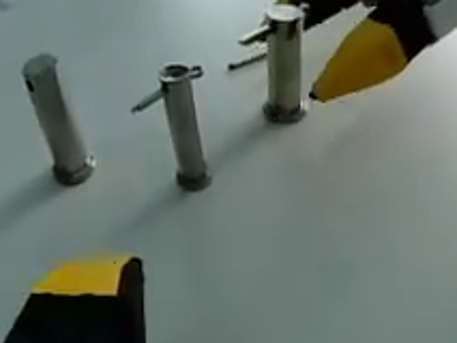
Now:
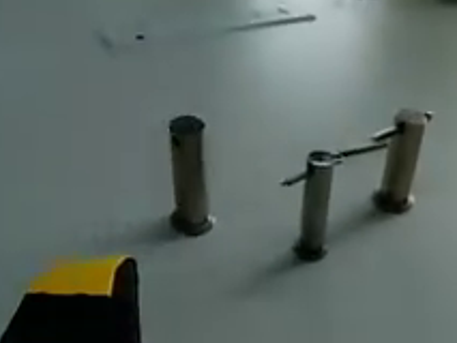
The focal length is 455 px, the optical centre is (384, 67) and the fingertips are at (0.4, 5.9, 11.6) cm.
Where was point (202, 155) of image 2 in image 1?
[62, 94]
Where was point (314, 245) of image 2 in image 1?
[195, 172]
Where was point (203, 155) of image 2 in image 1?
[63, 94]
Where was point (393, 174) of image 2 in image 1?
[278, 82]
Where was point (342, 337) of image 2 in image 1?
[231, 275]
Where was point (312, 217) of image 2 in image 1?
[183, 140]
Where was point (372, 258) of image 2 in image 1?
[262, 175]
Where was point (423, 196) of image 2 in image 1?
[318, 101]
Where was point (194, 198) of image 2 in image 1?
[65, 143]
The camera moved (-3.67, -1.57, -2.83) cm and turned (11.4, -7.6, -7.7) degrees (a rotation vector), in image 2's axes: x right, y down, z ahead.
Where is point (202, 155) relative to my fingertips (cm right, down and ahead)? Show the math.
In image 1: (62, 94)
Lens distortion: too large to triangulate
Estimated depth ≈ 21.5 cm
Right of the camera ≈ -9.3 cm
Down from the camera ≈ 4.5 cm
Offset = (right, down, depth) - fingertips = (-9.3, 4.5, 21.5) - (0.4, 5.9, 11.6) = (-9.7, -1.4, 9.9) cm
Is that point where the fingertips would close? no
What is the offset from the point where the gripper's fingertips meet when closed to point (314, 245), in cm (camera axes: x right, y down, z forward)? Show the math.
In image 1: (195, 172)
Lens distortion: too large to triangulate
Estimated depth ≈ 22.9 cm
Right of the camera ≈ -3.8 cm
Down from the camera ≈ 9.6 cm
Offset = (right, down, depth) - fingertips = (-3.8, 9.6, 22.9) - (0.4, 5.9, 11.6) = (-4.2, 3.7, 11.3) cm
Is that point where the fingertips would close? no
